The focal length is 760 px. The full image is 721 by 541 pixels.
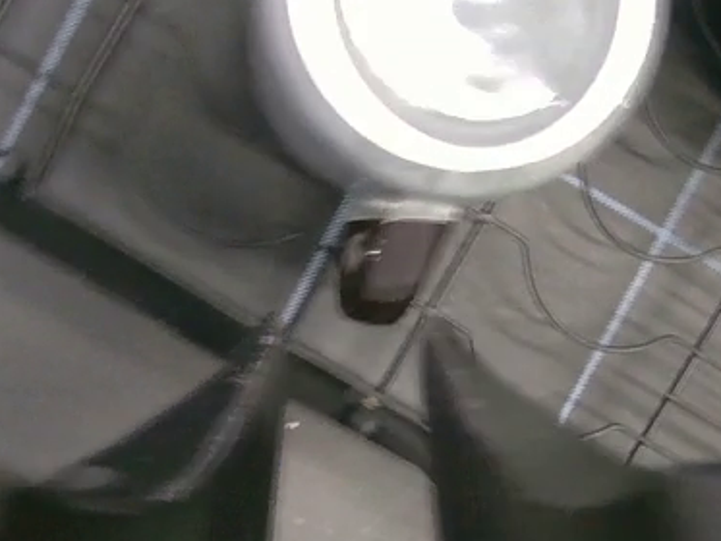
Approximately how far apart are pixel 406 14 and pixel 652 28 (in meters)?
0.050

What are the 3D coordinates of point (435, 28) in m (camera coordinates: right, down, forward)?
(0.015, -0.049, 0.151)

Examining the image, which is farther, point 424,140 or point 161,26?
point 161,26

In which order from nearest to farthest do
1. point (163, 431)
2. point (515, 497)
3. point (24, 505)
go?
point (24, 505) < point (515, 497) < point (163, 431)

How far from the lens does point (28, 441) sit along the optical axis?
0.261 m

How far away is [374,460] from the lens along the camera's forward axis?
27.7 centimetres

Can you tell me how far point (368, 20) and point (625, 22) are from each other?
5.2cm

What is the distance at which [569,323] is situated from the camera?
279 mm

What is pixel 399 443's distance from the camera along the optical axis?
0.703ft

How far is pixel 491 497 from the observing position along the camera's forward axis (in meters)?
0.080

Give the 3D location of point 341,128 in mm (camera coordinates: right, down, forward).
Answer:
(-4, -28, 150)

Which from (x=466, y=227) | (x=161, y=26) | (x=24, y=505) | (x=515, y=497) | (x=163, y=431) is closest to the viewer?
(x=24, y=505)

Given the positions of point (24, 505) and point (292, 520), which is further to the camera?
point (292, 520)

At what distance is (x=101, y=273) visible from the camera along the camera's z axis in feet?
0.743

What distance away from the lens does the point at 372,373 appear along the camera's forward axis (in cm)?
27.3

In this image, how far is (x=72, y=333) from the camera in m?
0.258

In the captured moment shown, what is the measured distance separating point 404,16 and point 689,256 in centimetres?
18.1

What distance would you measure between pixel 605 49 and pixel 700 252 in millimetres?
157

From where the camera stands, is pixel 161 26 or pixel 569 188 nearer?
pixel 161 26

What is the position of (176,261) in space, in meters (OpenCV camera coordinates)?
(-0.062, -0.003, 0.260)

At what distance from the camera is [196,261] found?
260 mm

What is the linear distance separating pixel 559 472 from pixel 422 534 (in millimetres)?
219

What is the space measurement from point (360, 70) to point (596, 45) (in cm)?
4.9
